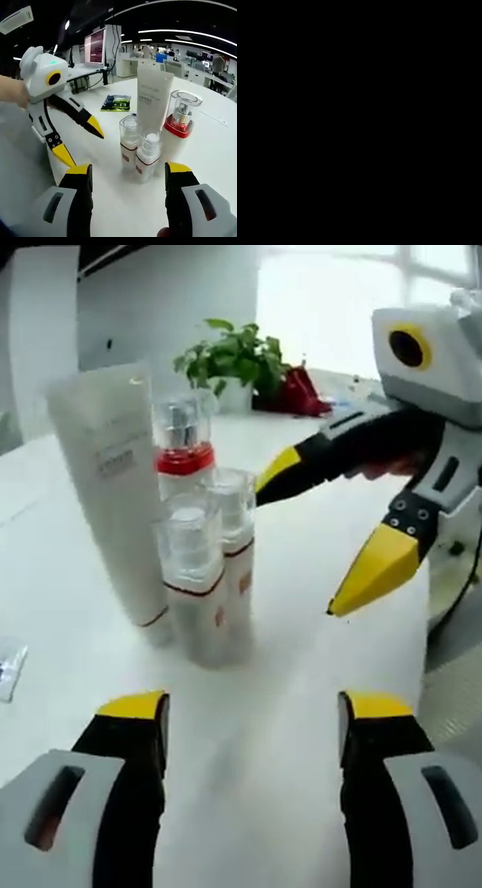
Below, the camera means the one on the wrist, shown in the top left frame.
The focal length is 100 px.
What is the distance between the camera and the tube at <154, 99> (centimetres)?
Approx. 13.9 cm.

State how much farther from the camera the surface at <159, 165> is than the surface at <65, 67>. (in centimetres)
Approx. 3.3 cm.

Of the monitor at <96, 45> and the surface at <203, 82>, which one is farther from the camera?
The surface at <203, 82>.

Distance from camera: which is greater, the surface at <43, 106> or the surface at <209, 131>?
The surface at <209, 131>.

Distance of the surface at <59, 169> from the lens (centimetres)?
Approx. 20.5 cm.

